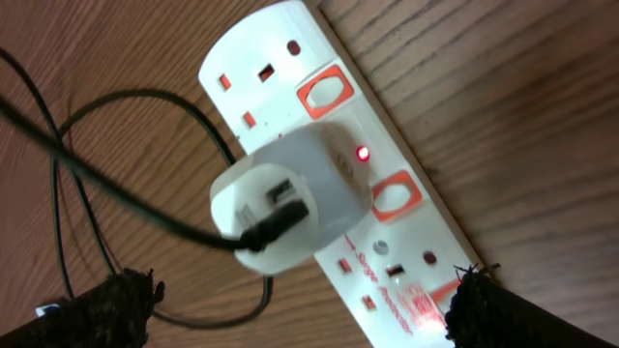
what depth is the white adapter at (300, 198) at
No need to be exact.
about 11cm

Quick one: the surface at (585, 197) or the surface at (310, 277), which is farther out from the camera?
the surface at (310, 277)

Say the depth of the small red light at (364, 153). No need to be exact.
about 14cm

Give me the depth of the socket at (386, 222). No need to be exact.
about 14cm

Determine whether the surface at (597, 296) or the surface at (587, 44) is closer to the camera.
the surface at (587, 44)

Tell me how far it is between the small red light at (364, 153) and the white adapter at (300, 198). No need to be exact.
about 4cm

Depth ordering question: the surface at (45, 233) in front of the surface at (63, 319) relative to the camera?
nope

